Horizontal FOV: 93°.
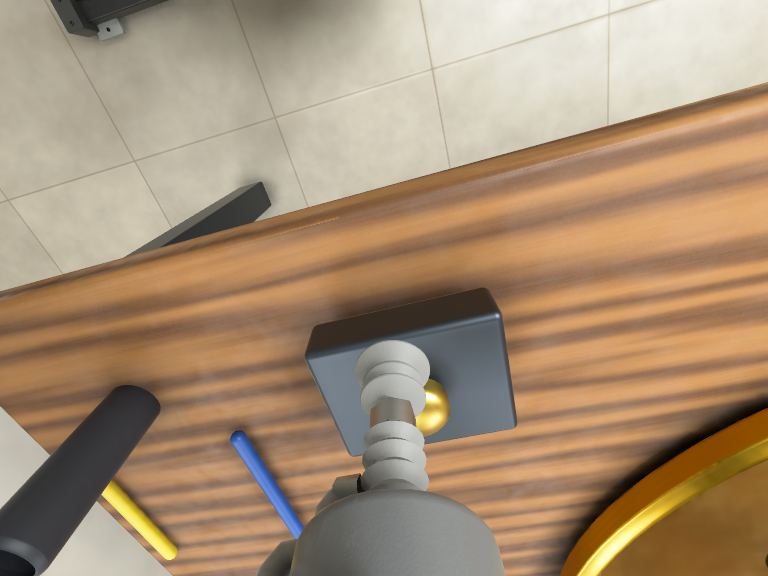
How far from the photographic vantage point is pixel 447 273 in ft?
1.027

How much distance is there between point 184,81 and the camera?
2.879 feet

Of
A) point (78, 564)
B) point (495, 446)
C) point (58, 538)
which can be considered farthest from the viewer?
point (78, 564)

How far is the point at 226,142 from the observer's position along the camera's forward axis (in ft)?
3.085

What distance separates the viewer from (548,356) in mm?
353

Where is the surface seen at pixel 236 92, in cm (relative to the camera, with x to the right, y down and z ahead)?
(-35.9, -47.6, 88.8)

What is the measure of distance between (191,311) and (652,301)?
0.414 metres

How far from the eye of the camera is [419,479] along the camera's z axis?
83mm

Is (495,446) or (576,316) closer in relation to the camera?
(576,316)

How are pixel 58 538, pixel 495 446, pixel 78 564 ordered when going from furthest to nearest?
pixel 78 564 → pixel 495 446 → pixel 58 538

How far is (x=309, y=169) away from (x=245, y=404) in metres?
0.732

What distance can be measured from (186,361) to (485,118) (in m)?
0.865

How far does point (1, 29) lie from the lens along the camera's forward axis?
833 mm

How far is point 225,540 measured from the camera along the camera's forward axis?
1.649 ft

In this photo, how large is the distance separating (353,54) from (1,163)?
3.202 feet

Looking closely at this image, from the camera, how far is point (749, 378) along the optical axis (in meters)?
0.363

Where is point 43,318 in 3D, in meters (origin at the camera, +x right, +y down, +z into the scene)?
(-0.315, 0.028, 0.338)

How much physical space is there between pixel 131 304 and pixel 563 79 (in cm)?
99.2

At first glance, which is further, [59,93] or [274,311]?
[59,93]

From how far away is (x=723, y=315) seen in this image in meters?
0.330

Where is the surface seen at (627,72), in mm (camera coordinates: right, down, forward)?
(575, -509, 862)

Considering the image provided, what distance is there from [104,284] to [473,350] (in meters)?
0.320

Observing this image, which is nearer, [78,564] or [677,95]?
[677,95]
